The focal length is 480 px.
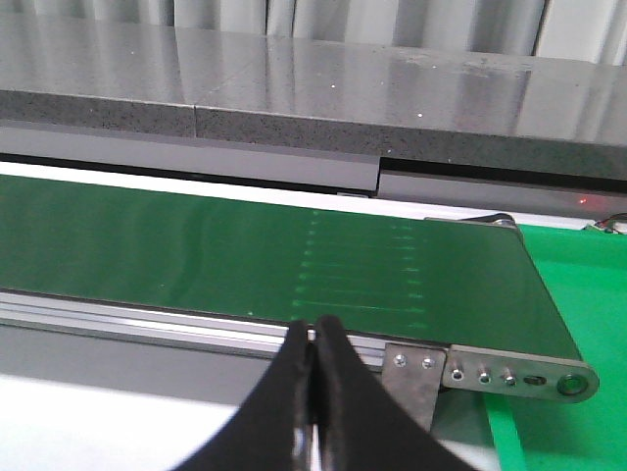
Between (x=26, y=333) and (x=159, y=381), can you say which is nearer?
(x=159, y=381)

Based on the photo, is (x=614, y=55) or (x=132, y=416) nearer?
(x=132, y=416)

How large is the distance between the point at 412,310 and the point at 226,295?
11.4 cm

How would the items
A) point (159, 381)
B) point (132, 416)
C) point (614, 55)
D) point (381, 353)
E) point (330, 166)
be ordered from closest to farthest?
point (381, 353), point (132, 416), point (159, 381), point (330, 166), point (614, 55)

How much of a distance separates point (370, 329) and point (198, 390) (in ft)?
0.416

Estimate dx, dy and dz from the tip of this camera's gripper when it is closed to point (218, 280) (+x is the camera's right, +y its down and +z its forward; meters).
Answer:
(-0.062, 0.004, 0.193)

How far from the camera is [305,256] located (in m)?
0.340

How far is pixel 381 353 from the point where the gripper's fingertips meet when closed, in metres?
0.171

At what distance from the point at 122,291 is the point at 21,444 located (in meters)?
0.101

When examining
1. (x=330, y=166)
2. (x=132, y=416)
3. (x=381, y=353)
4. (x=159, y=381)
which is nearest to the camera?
(x=381, y=353)

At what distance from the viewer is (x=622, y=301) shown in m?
0.434

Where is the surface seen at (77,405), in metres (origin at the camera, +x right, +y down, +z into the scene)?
(-0.145, 0.113, 0.304)

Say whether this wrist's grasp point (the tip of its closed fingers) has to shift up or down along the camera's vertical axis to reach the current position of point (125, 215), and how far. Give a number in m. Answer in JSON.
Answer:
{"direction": "up", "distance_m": 0.039}

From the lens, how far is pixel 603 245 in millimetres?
473

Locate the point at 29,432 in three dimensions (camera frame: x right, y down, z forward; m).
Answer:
(-0.164, 0.122, 0.285)

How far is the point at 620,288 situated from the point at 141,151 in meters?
0.537

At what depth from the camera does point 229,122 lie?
0.555m

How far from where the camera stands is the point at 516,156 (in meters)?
0.542

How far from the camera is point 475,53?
104.4cm

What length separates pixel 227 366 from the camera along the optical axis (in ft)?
1.117

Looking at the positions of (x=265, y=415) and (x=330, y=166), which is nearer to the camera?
(x=265, y=415)

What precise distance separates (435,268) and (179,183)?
35.9cm

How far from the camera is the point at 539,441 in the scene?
0.300 m

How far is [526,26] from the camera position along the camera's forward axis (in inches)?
41.82

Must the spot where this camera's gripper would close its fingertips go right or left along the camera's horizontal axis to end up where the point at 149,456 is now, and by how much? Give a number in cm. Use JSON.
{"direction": "left", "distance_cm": 9.4}

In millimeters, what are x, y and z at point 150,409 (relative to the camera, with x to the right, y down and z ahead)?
(-100, 116, 304)

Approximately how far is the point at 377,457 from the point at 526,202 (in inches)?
23.08
